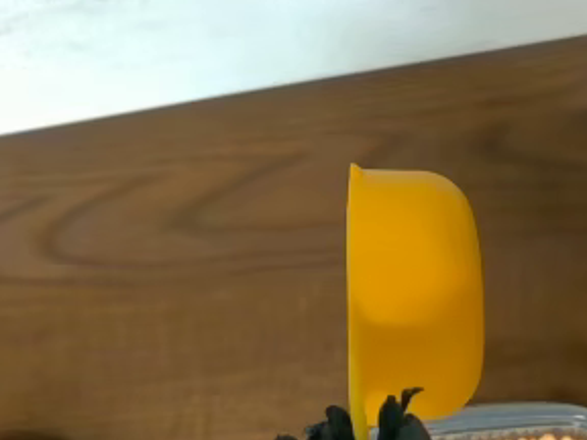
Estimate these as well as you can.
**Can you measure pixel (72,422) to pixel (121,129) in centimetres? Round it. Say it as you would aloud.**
Twenty-three centimetres.

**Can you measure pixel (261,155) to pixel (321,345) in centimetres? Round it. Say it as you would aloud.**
Sixteen centimetres.

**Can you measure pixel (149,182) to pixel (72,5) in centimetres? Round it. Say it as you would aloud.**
Fourteen centimetres.

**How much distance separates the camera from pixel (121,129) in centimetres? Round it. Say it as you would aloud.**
Fifty-four centimetres.

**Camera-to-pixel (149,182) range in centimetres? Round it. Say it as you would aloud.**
Fifty-two centimetres.

